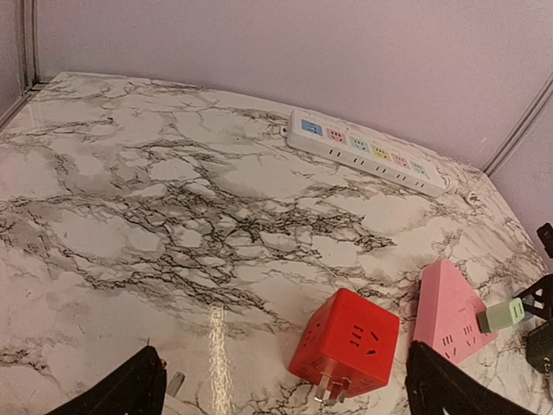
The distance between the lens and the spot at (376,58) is 49.6 centimeters.
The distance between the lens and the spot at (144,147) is 32.9 centimeters.
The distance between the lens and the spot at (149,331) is 19.5 centimeters.
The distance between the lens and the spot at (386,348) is 18.6 centimeters.
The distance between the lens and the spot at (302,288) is 27.2 centimeters.
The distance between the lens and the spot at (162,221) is 26.8 centimeters.
